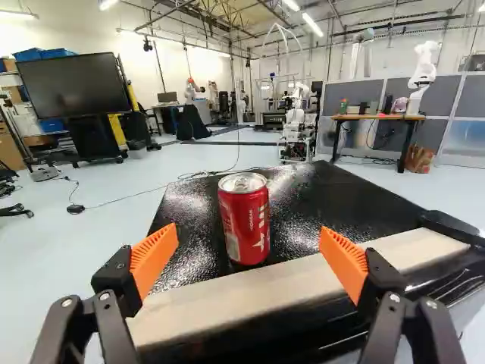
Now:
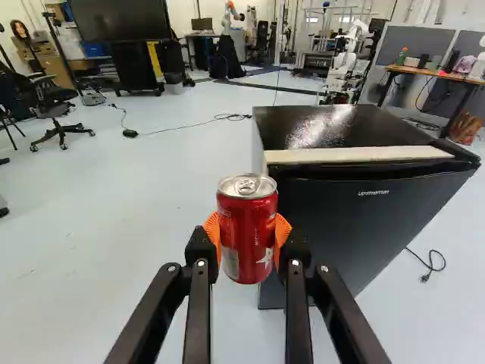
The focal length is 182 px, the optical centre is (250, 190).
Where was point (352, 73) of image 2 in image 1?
[304, 125]
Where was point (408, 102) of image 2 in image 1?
[359, 143]
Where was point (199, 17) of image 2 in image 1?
[165, 91]
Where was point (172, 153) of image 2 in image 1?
[121, 227]
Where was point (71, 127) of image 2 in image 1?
[6, 209]
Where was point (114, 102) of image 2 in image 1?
[67, 175]
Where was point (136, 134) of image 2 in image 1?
[82, 209]
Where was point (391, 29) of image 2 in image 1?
[328, 86]
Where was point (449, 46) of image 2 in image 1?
[382, 92]
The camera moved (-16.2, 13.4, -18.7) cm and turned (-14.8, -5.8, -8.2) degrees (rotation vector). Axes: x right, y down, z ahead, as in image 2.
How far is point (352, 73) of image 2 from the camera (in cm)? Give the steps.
Match in image 1: (304, 125)
Lens distortion: small
Without the rotation = (304, 125) rotated by (14.8, 5.8, 8.2) degrees = (348, 73)
Parallax in x = 348 - 352 = -4 px, too small to triangulate
Depth by eye ≈ 268.7 cm
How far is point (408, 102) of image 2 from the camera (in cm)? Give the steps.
Match in image 1: (359, 143)
Lens distortion: small
Without the rotation = (359, 143) rotated by (14.8, 5.8, 8.2) degrees = (409, 104)
Parallax in y = 104 - 102 = 2 px, too small to triangulate
Depth by eye ≈ 281.2 cm
